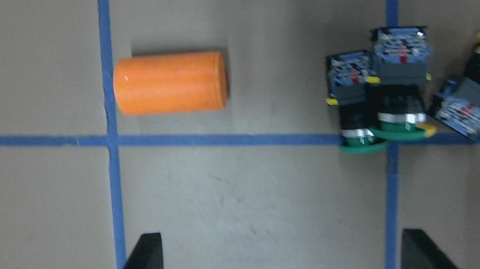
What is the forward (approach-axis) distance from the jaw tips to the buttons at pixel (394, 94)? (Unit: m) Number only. 0.119
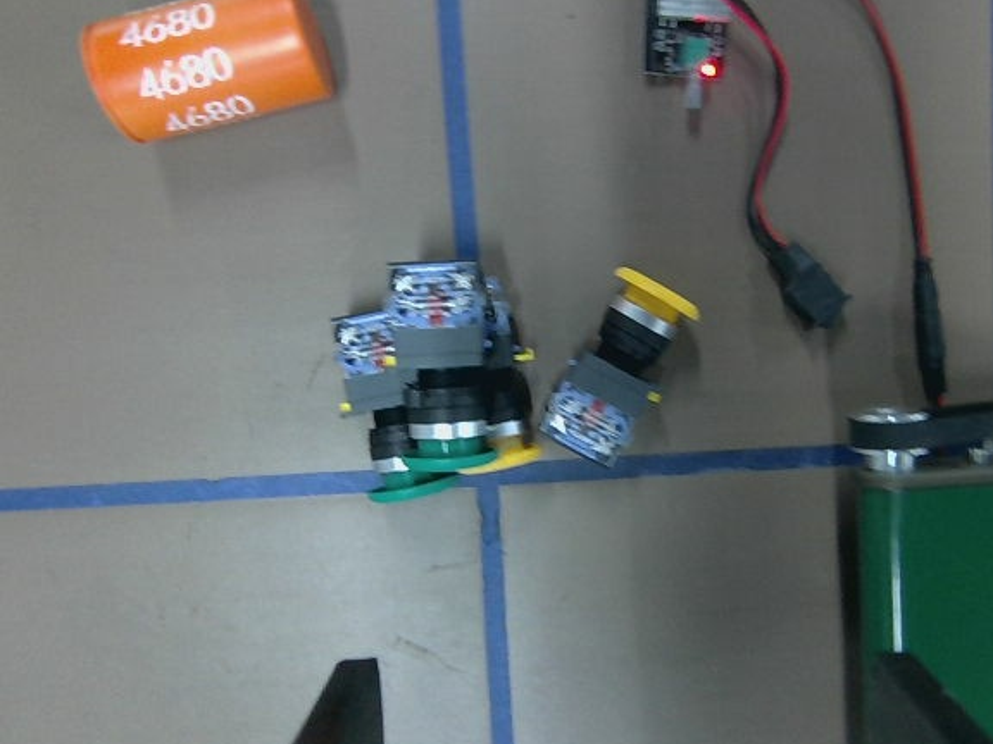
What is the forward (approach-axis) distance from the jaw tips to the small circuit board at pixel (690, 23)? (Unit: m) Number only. 0.201
